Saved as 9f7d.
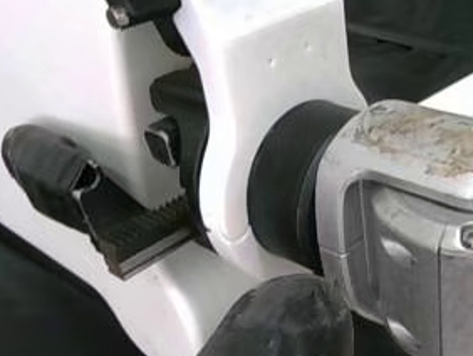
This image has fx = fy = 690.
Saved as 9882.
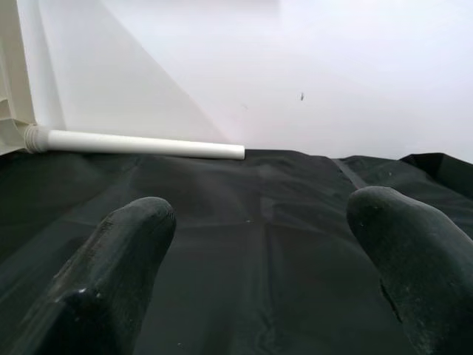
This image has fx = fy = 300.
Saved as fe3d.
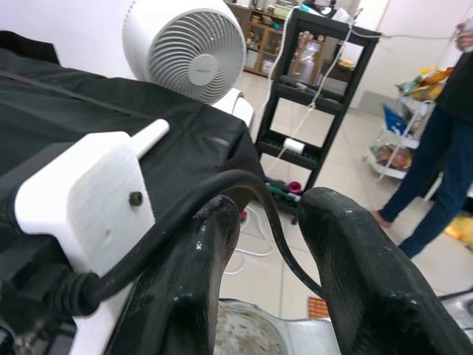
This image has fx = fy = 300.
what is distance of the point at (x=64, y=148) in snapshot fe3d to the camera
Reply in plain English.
0.080 m.

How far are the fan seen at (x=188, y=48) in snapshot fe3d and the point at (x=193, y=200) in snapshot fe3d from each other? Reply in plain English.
Around 0.656 m, point to point.

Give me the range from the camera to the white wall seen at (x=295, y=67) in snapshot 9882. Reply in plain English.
I'd estimate 0.558 m.

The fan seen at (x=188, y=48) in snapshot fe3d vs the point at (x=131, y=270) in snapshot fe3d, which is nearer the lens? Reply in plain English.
It's the point at (x=131, y=270) in snapshot fe3d.

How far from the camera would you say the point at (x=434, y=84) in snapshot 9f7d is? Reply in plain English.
Roughly 0.454 m.

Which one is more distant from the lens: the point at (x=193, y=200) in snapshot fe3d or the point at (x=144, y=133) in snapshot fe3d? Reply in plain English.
The point at (x=144, y=133) in snapshot fe3d sits farther back.

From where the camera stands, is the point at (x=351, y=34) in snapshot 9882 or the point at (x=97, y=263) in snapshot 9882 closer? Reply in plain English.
The point at (x=97, y=263) in snapshot 9882, by the look of it.

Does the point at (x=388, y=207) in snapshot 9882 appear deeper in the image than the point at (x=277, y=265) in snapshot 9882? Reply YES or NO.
NO.

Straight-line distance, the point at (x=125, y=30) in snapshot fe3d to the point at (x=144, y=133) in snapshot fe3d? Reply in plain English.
Roughly 0.342 m in a straight line.

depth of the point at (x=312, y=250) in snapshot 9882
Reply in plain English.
The point at (x=312, y=250) in snapshot 9882 sits about 0.259 m away.

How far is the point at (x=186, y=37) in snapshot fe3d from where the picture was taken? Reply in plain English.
Roughly 0.642 m from the viewpoint.

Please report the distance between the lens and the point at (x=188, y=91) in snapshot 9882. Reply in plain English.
Close to 0.578 m.

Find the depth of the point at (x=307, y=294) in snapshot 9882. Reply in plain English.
0.208 m from the camera.

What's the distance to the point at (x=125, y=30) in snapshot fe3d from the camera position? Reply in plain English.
The point at (x=125, y=30) in snapshot fe3d sits about 0.653 m away.

